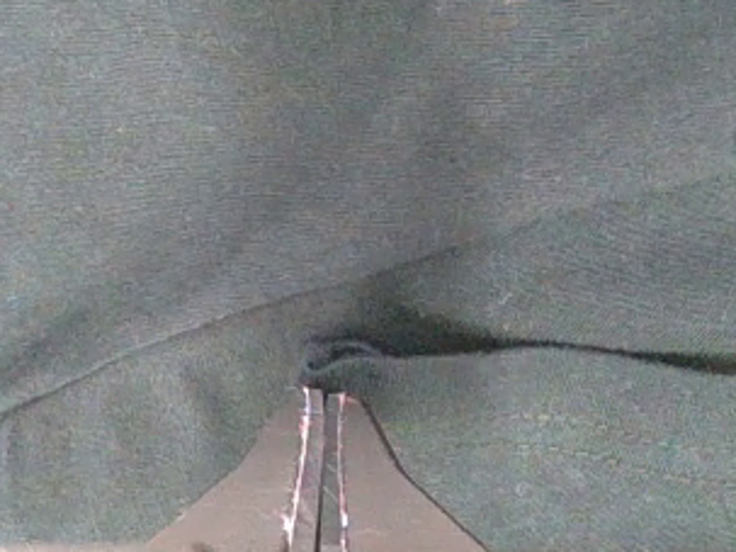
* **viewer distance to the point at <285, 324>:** 6.8 inches
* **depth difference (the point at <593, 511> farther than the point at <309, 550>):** 3.2 inches
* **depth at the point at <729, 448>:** 6.2 inches
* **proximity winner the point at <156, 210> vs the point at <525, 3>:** the point at <525, 3>
